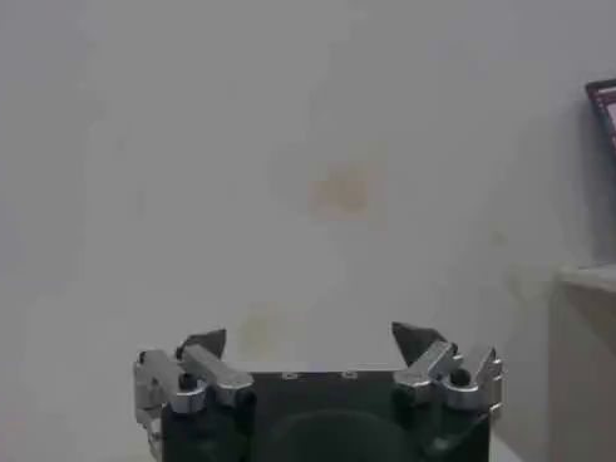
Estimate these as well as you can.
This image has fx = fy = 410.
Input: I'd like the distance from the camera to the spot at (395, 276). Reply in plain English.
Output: From the lens, the spot at (395, 276) is about 61.8 centimetres away.
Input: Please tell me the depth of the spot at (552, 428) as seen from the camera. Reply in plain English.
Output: In this image, the depth of the spot at (552, 428) is roughly 66.1 centimetres.
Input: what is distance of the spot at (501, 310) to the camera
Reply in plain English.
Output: The camera sees the spot at (501, 310) at a depth of 64.6 centimetres.
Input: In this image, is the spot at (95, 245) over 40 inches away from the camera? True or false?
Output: False
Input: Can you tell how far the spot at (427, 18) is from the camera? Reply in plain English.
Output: Looking through the camera, the spot at (427, 18) is about 61.0 centimetres away.
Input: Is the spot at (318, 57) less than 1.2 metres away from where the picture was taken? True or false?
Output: True
